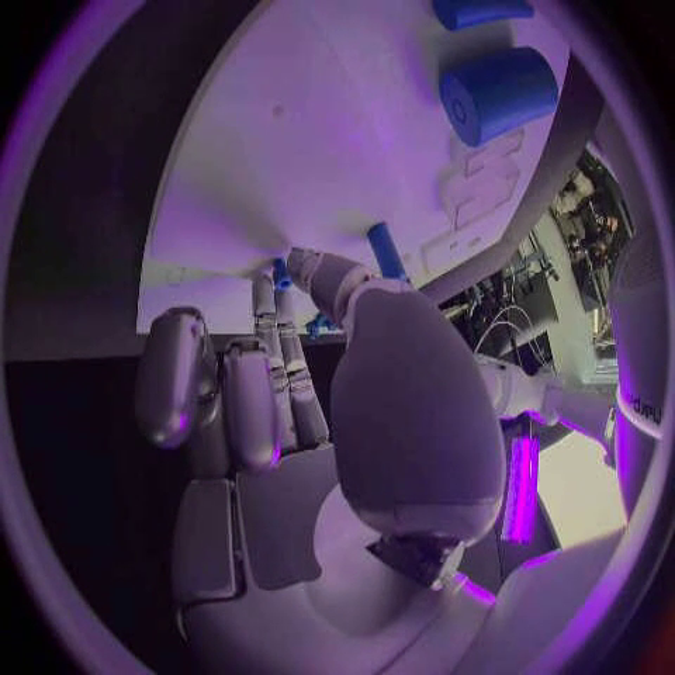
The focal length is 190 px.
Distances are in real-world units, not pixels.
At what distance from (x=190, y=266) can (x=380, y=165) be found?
12.9cm

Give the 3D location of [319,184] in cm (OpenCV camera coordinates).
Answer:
(-0.7, -6.8, 9.3)

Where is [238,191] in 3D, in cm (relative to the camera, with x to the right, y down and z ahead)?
(-4.6, -5.8, 7.7)

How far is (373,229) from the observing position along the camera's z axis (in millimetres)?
124

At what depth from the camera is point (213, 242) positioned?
0.310 ft

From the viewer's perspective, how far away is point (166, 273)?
93mm

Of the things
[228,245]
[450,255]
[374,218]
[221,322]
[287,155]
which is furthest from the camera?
[450,255]

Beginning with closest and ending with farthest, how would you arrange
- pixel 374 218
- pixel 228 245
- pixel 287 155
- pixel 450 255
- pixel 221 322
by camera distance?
pixel 287 155 → pixel 228 245 → pixel 374 218 → pixel 221 322 → pixel 450 255

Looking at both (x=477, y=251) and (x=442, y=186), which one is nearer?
(x=442, y=186)

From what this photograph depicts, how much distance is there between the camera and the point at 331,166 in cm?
8.5

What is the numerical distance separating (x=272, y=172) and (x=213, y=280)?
0.267 ft

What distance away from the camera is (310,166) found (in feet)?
0.265

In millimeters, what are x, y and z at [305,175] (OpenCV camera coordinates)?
(-13, -68, 84)

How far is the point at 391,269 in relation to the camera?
117 mm

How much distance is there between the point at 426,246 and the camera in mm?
197

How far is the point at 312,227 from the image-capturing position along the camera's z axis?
12.0cm

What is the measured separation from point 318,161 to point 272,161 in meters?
0.023

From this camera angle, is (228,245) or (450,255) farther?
(450,255)

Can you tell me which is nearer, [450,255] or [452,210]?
[452,210]

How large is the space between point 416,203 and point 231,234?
13.7cm

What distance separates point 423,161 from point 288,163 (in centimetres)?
8.6

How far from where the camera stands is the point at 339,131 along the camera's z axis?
69 millimetres

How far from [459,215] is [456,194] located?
0.053ft
